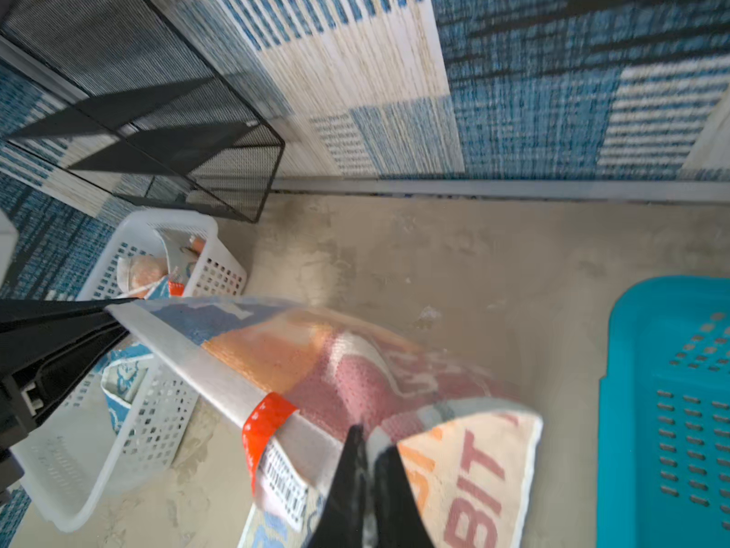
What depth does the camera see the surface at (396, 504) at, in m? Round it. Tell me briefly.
The surface at (396, 504) has a depth from the camera of 0.06 m.
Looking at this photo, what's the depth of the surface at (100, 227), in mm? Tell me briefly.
The range from the camera to the surface at (100, 227) is 618 mm.
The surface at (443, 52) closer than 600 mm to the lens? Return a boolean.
true
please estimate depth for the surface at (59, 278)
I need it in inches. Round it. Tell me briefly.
The surface at (59, 278) lies at roughly 23 in from the camera.
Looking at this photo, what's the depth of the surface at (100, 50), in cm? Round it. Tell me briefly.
In this image, the depth of the surface at (100, 50) is roughly 44 cm.
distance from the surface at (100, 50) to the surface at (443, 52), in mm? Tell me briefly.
From the surface at (100, 50) to the surface at (443, 52) it is 483 mm.
